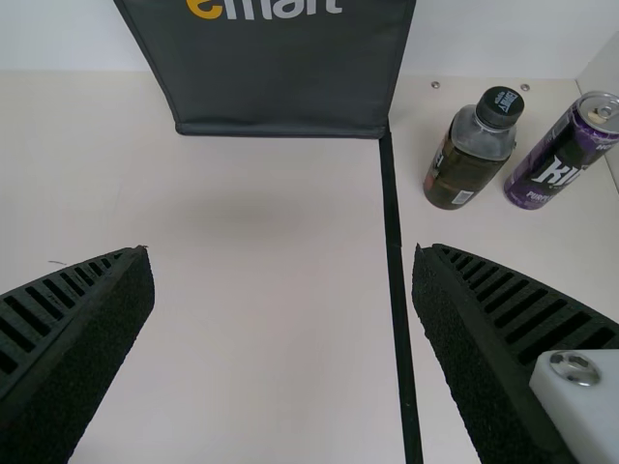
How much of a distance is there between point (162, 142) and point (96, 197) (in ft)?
0.382

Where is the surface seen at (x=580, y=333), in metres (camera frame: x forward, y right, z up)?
(0.072, 0.052, -0.020)

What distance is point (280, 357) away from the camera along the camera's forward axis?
0.416m

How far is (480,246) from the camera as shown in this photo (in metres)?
0.475

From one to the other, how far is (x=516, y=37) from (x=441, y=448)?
0.546 meters

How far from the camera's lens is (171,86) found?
469 mm

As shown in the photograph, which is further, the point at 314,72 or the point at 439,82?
the point at 439,82

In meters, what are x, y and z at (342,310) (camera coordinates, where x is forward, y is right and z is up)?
(0.438, 0.037, -0.091)

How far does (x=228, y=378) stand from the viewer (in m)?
0.406

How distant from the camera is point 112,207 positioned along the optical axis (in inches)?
19.36

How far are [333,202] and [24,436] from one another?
1.471 feet

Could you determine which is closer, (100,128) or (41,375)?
(41,375)

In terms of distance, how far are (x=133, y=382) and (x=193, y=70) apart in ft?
1.171

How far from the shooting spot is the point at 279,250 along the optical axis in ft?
1.538

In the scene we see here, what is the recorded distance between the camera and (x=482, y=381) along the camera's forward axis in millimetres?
72

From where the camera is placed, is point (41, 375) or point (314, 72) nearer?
point (41, 375)

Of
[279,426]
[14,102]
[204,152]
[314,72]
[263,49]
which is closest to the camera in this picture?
[279,426]

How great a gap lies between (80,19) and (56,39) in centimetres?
6.0

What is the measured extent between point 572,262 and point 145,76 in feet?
2.162

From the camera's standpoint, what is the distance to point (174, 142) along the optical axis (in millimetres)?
537

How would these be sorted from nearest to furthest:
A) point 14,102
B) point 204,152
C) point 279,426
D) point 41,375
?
point 41,375 → point 279,426 → point 204,152 → point 14,102

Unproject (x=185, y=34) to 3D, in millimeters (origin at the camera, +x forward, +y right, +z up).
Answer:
(397, -132, 208)

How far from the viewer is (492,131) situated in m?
0.371
